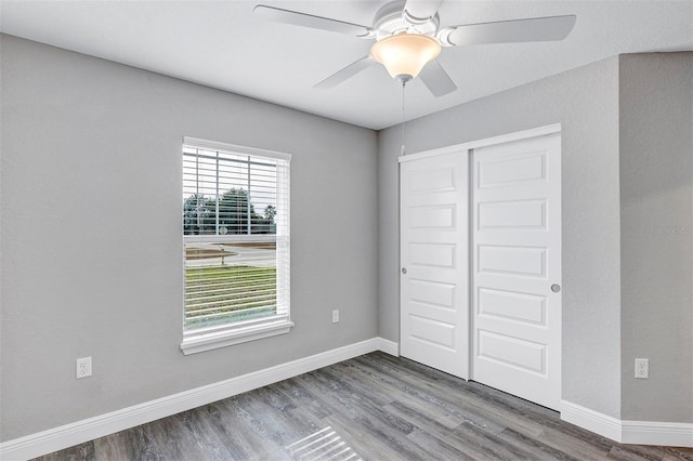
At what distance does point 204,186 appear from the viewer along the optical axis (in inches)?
109

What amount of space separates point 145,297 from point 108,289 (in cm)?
23

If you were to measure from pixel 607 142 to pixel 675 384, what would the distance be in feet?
5.17

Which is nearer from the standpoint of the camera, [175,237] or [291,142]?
[175,237]

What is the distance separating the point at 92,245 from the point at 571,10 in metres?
2.99

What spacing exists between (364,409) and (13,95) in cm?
296

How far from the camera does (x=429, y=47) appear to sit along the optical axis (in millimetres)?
1496

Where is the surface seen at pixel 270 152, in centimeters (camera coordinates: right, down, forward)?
(-66, -67, 309)

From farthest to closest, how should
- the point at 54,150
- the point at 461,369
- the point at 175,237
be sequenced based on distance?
the point at 461,369 → the point at 175,237 → the point at 54,150

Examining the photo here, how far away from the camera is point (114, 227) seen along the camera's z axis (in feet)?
7.69

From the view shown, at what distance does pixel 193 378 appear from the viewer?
2.69 metres

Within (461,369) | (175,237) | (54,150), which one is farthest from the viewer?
(461,369)

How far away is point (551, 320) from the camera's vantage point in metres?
2.62

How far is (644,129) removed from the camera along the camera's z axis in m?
2.27

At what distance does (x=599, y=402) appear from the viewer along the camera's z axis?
7.68 ft

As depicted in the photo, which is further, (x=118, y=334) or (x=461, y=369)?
(x=461, y=369)

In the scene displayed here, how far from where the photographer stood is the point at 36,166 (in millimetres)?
2088

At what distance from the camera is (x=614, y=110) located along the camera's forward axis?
7.52ft

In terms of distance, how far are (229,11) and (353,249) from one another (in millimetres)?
2417

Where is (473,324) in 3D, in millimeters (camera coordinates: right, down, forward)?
(1102, 812, 3117)

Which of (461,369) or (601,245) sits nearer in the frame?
(601,245)

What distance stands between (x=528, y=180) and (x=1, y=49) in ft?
11.2

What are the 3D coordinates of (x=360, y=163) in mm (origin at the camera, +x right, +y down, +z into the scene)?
(143, -702, 3793)
